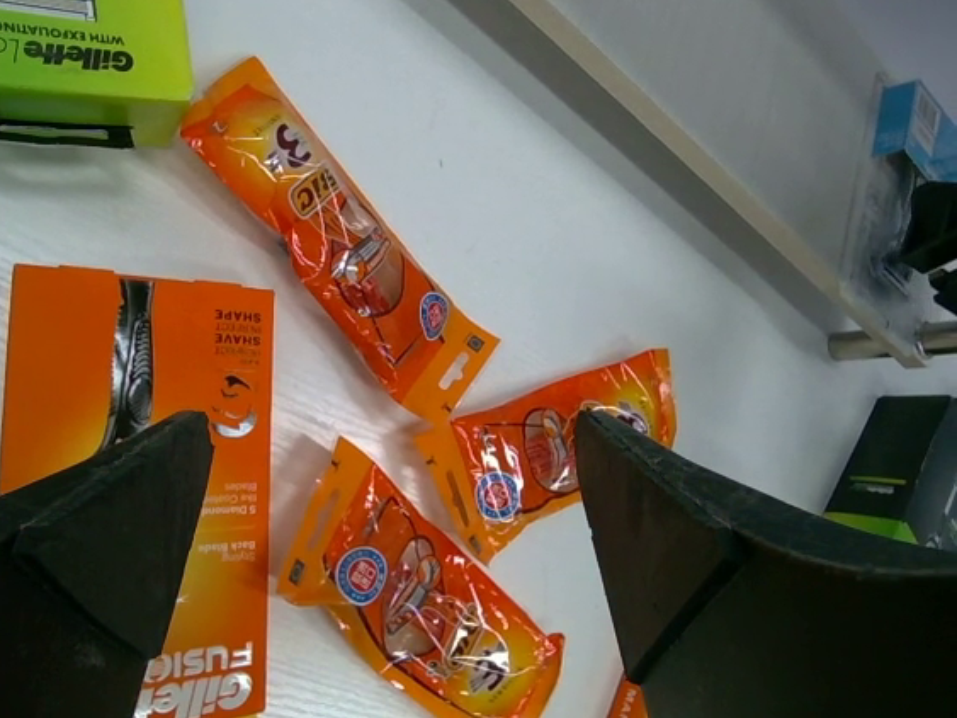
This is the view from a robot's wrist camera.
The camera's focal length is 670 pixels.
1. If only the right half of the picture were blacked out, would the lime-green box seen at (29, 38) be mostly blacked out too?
no
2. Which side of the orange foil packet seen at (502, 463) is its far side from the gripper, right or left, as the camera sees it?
right
